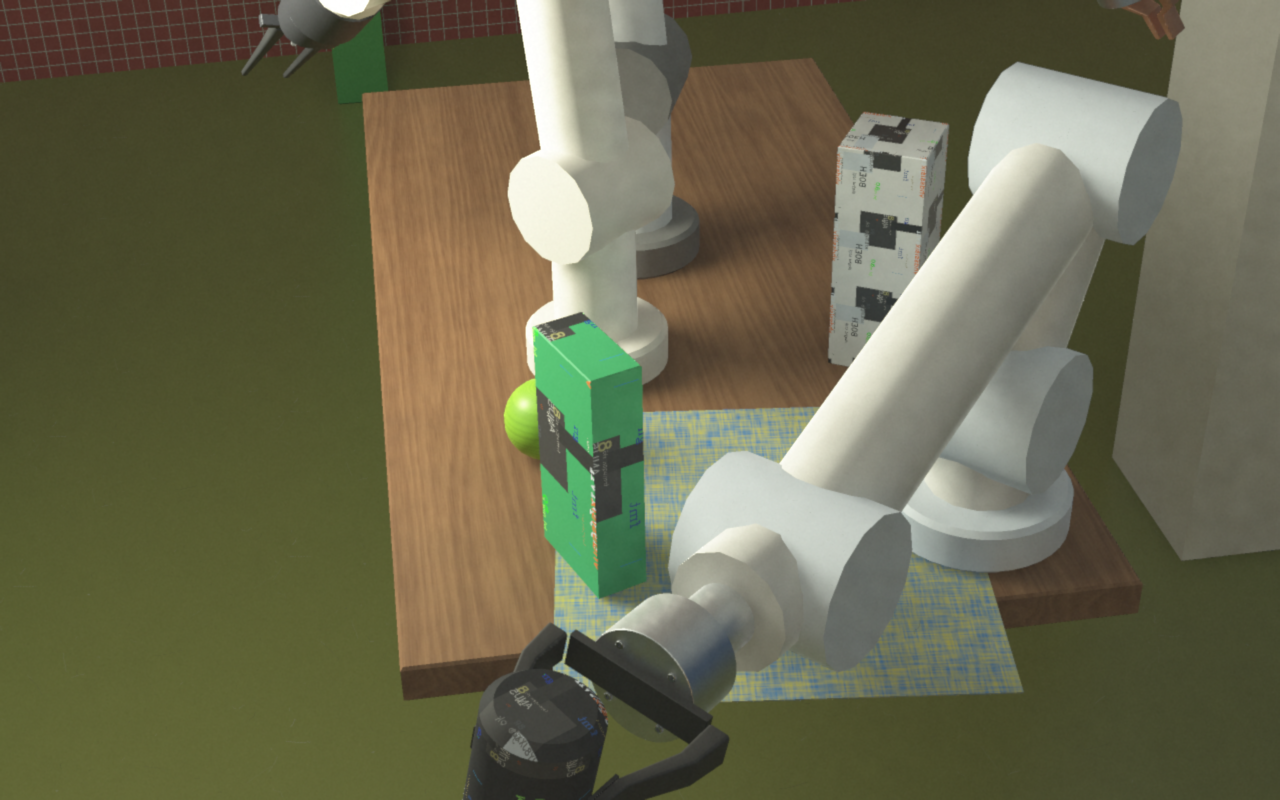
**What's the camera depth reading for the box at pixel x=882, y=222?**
1.36 m

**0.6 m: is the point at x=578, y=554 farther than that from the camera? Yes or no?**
yes

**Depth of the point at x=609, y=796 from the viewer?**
0.86 m

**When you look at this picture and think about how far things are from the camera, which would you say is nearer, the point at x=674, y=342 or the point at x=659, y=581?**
the point at x=659, y=581

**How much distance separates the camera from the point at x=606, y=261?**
1.37 m

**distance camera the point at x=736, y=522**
1.02 m

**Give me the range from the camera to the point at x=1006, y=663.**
1.14 m

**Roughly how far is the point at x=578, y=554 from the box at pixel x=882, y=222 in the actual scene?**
0.37 m

